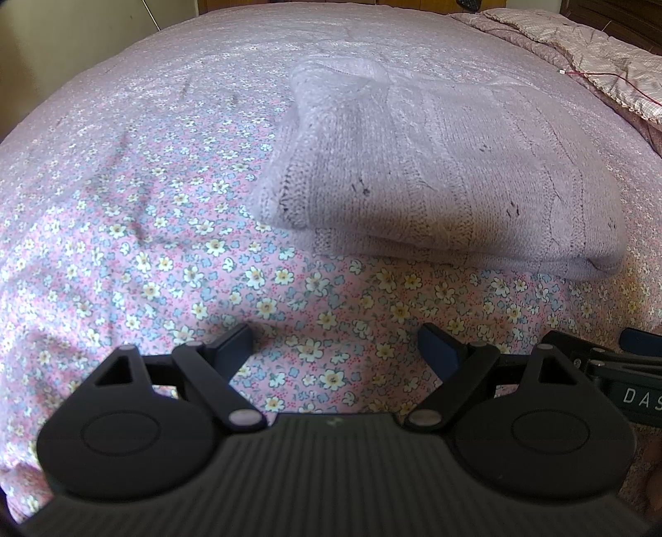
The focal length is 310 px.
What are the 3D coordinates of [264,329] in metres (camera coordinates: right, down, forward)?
(-0.029, 0.031, 0.121)

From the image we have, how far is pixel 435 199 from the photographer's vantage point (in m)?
0.111

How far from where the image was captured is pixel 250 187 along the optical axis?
16.8 centimetres

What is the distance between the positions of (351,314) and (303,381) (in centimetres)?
3.4

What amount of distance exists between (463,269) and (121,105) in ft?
1.241

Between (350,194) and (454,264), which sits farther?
(454,264)

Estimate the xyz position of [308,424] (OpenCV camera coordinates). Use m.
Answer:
(-0.006, 0.035, 0.057)

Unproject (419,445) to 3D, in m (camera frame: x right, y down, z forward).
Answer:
(0.017, 0.037, 0.050)

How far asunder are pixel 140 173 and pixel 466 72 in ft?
1.375

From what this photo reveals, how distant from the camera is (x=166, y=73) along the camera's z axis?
0.324m

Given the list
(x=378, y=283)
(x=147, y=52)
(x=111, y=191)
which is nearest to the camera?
(x=378, y=283)

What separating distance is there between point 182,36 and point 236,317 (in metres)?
0.787

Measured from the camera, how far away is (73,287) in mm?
121

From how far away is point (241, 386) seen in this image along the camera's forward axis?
0.108m

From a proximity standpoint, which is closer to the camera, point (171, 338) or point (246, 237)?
point (171, 338)

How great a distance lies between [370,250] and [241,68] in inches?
12.25

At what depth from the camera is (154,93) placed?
10.70 inches

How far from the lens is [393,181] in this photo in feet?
0.367

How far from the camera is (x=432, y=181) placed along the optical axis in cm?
11.4

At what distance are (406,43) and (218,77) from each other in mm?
357

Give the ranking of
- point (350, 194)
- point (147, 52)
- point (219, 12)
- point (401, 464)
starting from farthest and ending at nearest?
point (219, 12) > point (147, 52) > point (350, 194) > point (401, 464)

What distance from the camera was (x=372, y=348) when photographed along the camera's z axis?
118 mm

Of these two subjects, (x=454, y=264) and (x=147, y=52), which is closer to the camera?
(x=454, y=264)
